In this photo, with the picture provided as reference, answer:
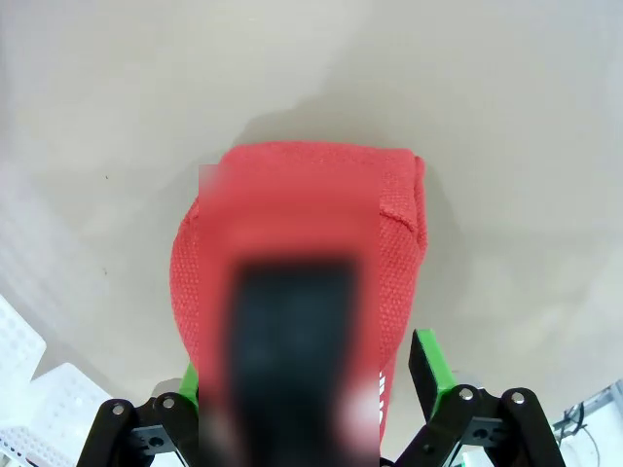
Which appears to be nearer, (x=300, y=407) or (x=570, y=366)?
(x=300, y=407)

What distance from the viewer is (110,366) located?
0.747ft

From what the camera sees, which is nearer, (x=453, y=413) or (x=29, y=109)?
(x=453, y=413)

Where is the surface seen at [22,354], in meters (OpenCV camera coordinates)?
(-0.225, 0.090, 0.198)

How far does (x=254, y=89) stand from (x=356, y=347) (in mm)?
99

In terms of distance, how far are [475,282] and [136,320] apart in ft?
0.638

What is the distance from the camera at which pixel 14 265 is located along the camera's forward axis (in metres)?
0.179

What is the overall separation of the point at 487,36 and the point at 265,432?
0.144m

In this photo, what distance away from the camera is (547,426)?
70 millimetres

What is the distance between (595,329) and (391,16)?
237mm

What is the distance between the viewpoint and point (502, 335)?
187mm

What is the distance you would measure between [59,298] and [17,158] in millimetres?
99

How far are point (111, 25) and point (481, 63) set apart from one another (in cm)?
14.5

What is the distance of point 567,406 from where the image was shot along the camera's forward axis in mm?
244

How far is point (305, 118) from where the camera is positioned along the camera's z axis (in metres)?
0.128

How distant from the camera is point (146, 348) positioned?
0.687 ft

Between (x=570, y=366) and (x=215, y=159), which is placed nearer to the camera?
(x=215, y=159)

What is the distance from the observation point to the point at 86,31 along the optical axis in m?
0.107

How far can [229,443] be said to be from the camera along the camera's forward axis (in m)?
0.068

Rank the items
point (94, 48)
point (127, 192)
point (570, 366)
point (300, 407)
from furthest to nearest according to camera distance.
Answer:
1. point (570, 366)
2. point (127, 192)
3. point (94, 48)
4. point (300, 407)

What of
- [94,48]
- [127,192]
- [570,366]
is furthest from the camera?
[570,366]

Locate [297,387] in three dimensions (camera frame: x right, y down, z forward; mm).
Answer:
(-3, 31, 69)

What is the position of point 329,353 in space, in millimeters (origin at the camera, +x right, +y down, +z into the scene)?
(4, 23, 70)
